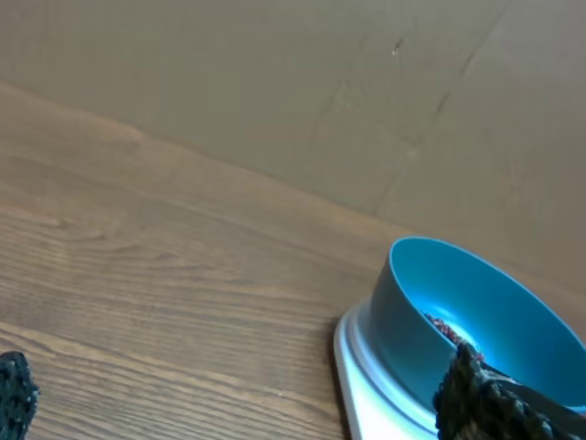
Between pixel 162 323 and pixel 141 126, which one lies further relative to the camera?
pixel 141 126

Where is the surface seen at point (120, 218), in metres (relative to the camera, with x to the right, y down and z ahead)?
(-0.165, -0.001, 0.397)

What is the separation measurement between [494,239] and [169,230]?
56.4cm

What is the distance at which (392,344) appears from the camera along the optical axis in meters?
0.31

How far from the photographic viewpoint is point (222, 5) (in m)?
0.52

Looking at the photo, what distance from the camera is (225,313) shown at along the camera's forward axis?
0.36 meters

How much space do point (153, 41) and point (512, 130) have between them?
1.674ft

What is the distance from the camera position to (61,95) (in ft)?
1.78

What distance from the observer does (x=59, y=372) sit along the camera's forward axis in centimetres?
24.6

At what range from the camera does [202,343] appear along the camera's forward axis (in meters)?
0.32

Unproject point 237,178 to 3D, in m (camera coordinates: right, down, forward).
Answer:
(-0.077, -0.056, 0.583)

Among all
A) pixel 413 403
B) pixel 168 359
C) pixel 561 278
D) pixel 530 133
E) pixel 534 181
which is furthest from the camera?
pixel 561 278

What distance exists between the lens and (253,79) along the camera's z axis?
0.56 m

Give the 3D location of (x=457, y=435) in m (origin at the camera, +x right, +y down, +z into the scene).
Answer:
(0.036, 0.047, 0.097)

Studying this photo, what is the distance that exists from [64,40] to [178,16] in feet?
0.48

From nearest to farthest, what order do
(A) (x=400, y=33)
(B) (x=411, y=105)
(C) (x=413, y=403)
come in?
(C) (x=413, y=403), (A) (x=400, y=33), (B) (x=411, y=105)

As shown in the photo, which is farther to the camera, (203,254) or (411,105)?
(411,105)

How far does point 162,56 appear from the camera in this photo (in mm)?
535

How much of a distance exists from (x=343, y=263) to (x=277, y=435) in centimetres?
26.0

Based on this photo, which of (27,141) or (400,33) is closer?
(27,141)

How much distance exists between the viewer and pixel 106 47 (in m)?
0.52

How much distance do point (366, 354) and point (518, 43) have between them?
0.48 metres

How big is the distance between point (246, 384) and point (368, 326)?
10.5cm
